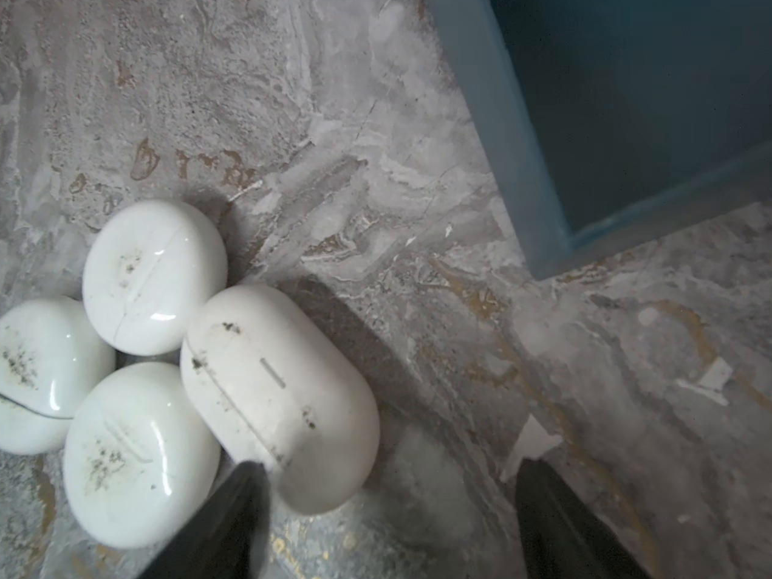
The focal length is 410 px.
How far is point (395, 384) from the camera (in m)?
0.124
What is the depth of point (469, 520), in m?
0.112
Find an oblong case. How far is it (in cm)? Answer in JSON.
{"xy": [277, 389], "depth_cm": 10.6}
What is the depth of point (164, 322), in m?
0.128
